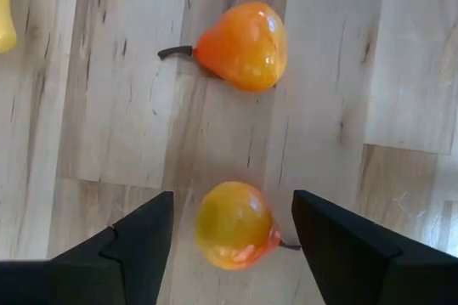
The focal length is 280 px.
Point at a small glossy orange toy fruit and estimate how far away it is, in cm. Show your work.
Position in the image: (234, 224)
Opposite edges: (214, 188), (252, 264)
Span in pixels = sqrt((252 - 214)**2 + (264 - 188)**2) = 85 px
Real span ~ 3.1 cm
Depth = focal length * real span / span in pixels = 280 * 3.1 / 85 = 10.2 cm
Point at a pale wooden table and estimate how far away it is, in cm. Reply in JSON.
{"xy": [87, 127], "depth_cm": 11.4}
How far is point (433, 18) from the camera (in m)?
0.127
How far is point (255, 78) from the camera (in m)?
0.101
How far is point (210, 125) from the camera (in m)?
0.119
